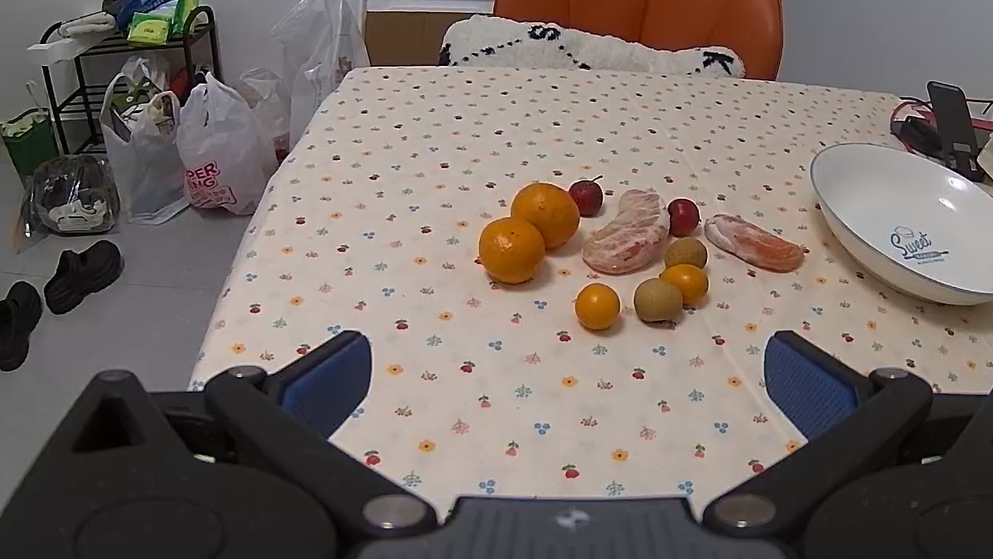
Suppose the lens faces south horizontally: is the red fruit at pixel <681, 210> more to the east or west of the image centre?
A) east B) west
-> B
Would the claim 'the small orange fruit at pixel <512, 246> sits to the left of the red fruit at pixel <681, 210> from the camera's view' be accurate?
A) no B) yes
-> B
